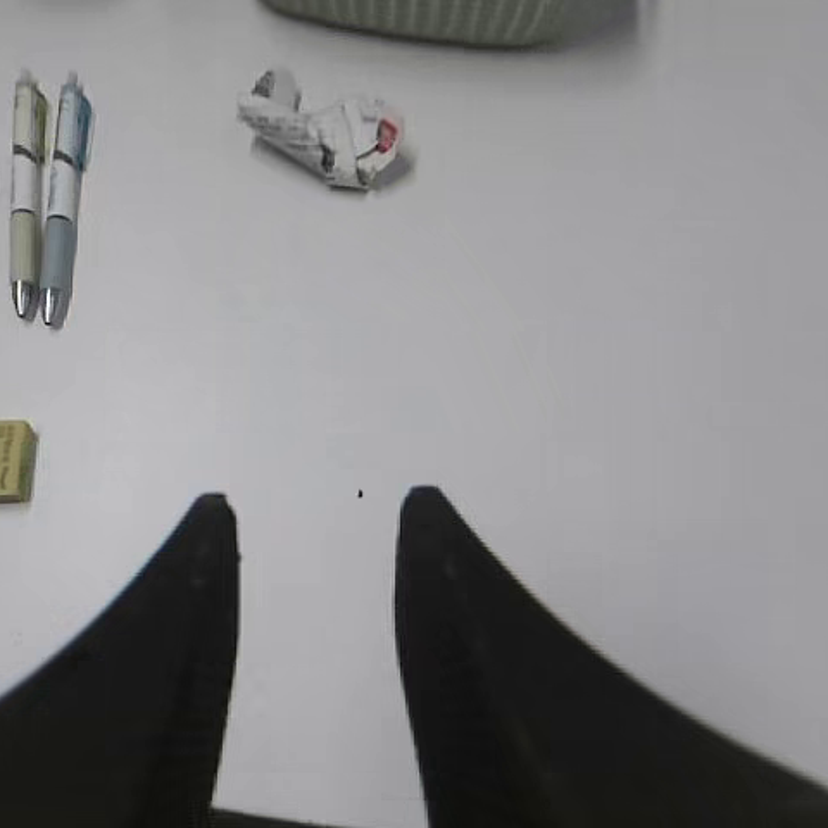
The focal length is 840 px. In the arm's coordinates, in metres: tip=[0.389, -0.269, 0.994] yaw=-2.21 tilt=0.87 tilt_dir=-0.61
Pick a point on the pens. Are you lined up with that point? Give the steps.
Pens: pixel (16, 207)
Spot straight below the gripper: (332, 695)
Error right in the picture ≈ -0.135 m
Error up in the picture ≈ 0.205 m
Picture right, in the arm's axes = (cos(yaw), sin(yaw)) = (cos(-2.21), sin(-2.21)) = (-0.597, -0.803)
Picture up, in the arm's axes = (-sin(yaw), cos(yaw)) = (0.803, -0.597)
Move = error right × picture right + error up × picture up = -0.135 × (-0.597, -0.803) + 0.205 × (0.803, -0.597) = (0.245, -0.014) m
New position = tip + move = (0.389, -0.269) + (0.245, -0.014) = (0.634, -0.283) m
Length of the move = √(0.245² + (-0.014)²) = 0.245 m
Lined up (within 0.02 m)? 0.245 ≥ 0.02, so no
